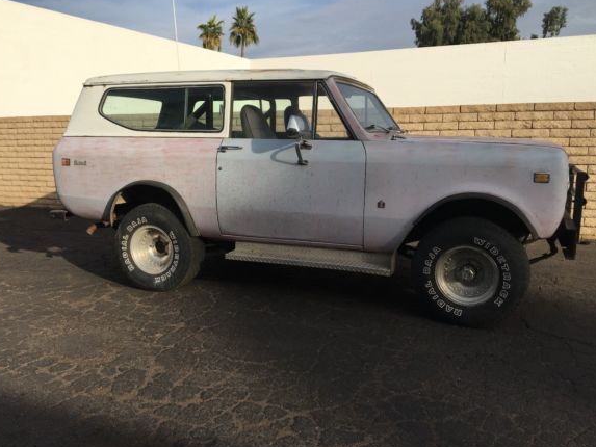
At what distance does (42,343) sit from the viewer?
363 cm

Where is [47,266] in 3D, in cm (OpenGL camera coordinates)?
(-303, -52, -581)

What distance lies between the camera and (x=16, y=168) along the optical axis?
34.4 ft

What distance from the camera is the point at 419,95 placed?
23.8 meters

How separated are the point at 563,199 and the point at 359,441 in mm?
2348

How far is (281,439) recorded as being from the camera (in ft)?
8.06

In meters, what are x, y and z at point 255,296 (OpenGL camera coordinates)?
(-0.41, -0.70, -4.60)

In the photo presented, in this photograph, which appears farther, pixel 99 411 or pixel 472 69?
pixel 472 69

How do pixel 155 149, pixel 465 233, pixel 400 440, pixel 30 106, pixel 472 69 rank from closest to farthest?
1. pixel 400 440
2. pixel 465 233
3. pixel 155 149
4. pixel 30 106
5. pixel 472 69

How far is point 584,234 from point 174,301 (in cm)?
586

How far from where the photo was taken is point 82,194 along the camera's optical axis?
16.0ft

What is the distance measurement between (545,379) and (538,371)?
0.11m

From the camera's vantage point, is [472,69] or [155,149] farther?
[472,69]

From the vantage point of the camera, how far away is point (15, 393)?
2921 mm

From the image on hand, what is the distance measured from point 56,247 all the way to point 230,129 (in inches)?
152

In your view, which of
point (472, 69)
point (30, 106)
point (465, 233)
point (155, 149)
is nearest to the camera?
point (465, 233)

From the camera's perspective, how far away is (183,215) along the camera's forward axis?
452cm

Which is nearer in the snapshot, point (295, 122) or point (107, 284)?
point (295, 122)

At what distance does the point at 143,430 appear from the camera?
100 inches

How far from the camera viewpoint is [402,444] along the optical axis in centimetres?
240

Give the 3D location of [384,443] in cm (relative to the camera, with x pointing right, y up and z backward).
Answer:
(43, -111, -241)

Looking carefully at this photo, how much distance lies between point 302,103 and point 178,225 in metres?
1.64

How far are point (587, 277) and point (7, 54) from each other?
15.7 metres
